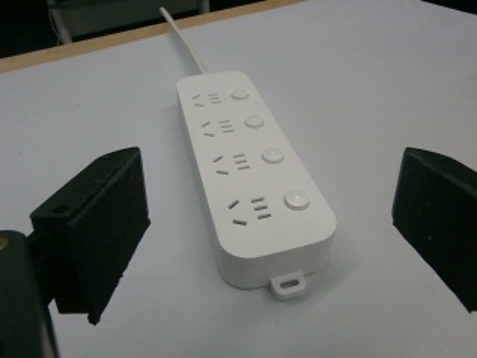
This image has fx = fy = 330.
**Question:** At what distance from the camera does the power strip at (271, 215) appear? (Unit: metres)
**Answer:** 0.186 m from the camera.

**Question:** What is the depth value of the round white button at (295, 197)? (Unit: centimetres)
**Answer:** Roughly 19.2 cm.

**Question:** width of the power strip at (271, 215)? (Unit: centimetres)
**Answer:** Roughly 6.7 cm.

